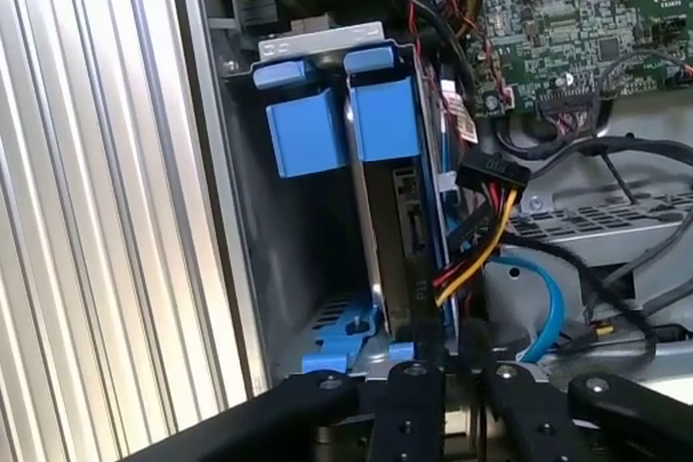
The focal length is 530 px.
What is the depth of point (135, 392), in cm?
37.6
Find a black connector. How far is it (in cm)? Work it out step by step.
Pixel: (480, 169)
Opposite edges: (460, 163), (523, 189)
Size in pixels = sqrt((523 - 460)^2 + (189 - 163)^2) = 68 px
Real size: about 2.3 cm
Depth = focal length * real size / size in pixels = 530 * 2.3 / 68 = 17.9 cm
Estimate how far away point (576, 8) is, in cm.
30.9
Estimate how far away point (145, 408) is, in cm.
37.7
